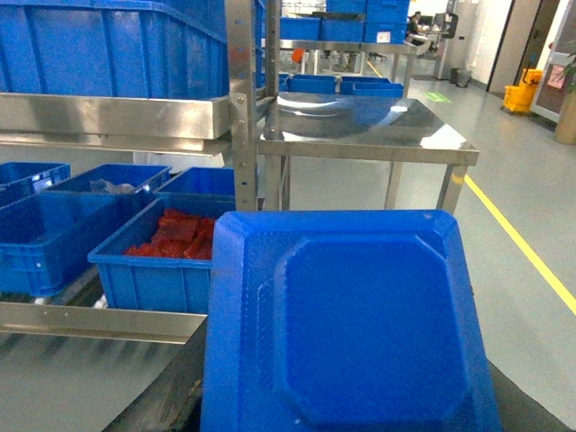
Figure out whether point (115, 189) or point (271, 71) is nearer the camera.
Point (271, 71).
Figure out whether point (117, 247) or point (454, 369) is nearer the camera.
Point (454, 369).
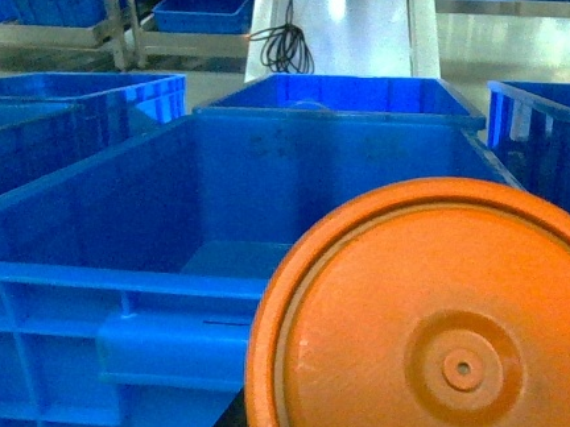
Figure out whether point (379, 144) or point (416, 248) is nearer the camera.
Point (416, 248).
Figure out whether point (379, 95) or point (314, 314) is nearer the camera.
Point (314, 314).
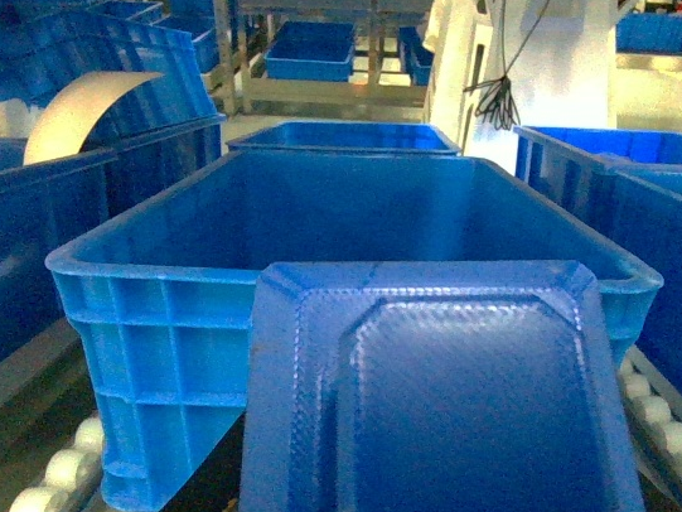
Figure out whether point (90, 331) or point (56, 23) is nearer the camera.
Point (90, 331).
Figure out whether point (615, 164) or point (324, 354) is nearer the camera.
Point (324, 354).
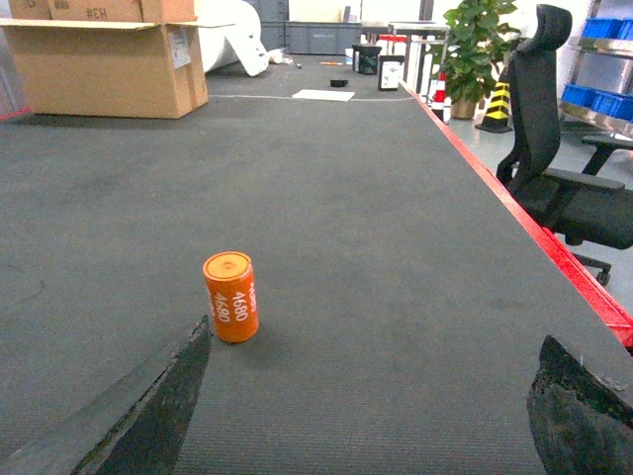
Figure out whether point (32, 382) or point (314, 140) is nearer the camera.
Point (32, 382).
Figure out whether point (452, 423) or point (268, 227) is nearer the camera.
Point (452, 423).
